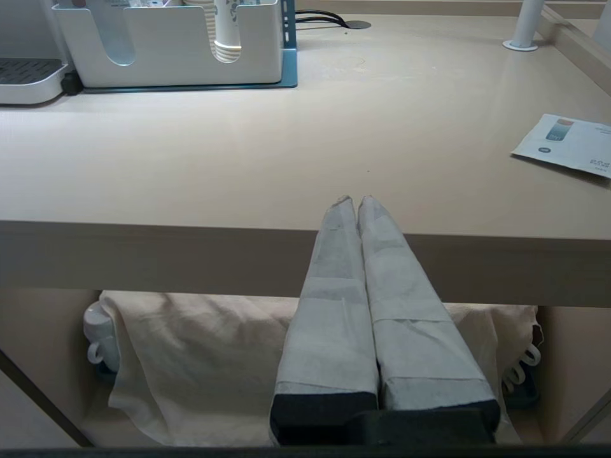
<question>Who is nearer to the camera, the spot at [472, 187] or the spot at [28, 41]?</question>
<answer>The spot at [472, 187]</answer>
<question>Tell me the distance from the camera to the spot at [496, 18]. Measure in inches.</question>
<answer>32.4 inches</answer>
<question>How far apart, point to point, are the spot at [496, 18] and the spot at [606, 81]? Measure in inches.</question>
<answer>13.5 inches</answer>
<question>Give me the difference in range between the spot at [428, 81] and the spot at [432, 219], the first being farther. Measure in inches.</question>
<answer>9.0 inches</answer>
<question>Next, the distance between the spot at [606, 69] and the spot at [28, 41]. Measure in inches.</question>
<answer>32.1 inches</answer>
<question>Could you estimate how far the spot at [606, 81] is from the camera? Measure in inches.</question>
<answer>22.1 inches</answer>
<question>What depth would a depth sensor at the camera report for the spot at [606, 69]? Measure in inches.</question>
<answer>22.4 inches</answer>
